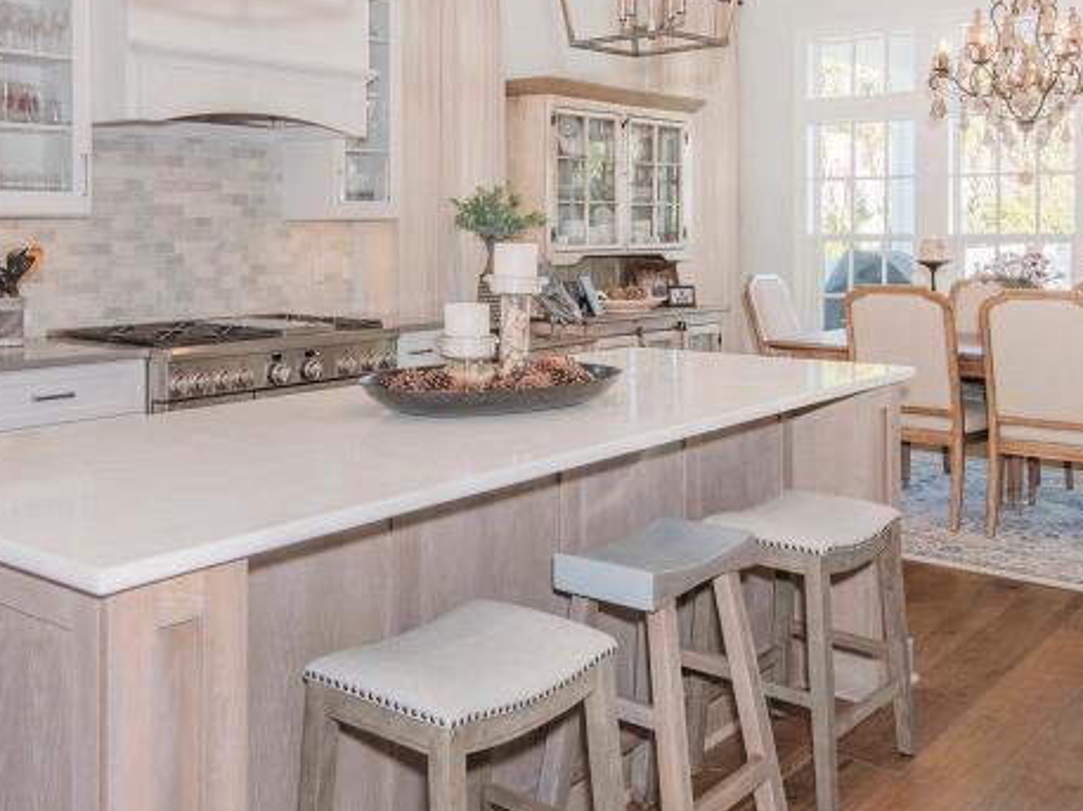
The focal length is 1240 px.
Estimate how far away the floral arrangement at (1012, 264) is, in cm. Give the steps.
Edge pixels: (973, 277), (1060, 274)
Actual span ≈ 40.8 cm
Span in the image = √((1060 − 973)² + (277 − 274)²) = 87 px
Distance = focal length × actual span ÷ span in the image = 1240 × 40.8 ÷ 87 = 581.5 cm
